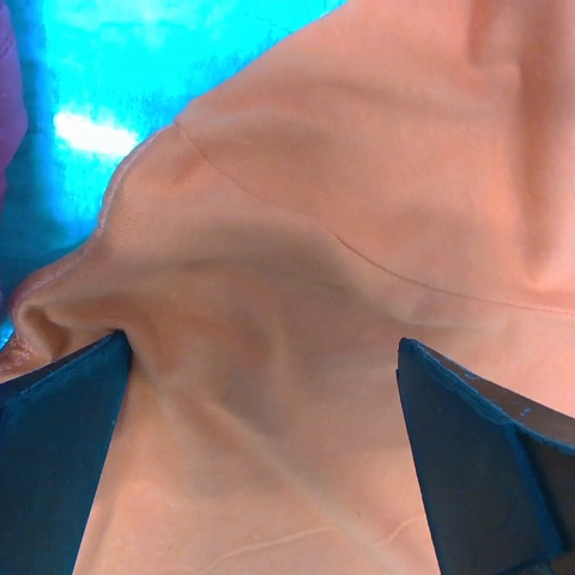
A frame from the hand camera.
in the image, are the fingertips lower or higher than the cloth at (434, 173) Lower
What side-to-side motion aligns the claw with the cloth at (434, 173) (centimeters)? Right: 6 cm
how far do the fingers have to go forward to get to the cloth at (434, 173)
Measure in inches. Approximately 2 in
